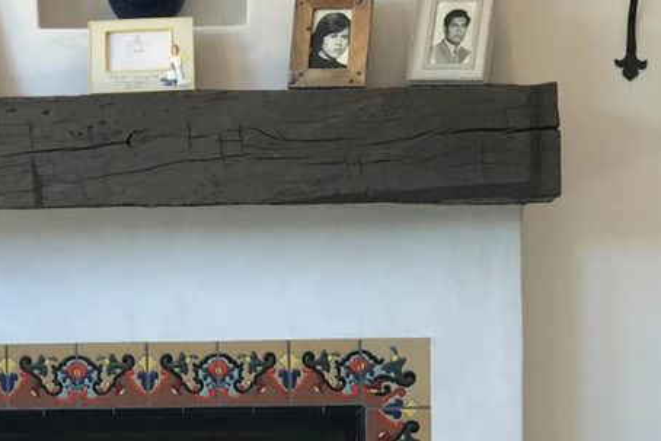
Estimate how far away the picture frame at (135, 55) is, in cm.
302.7
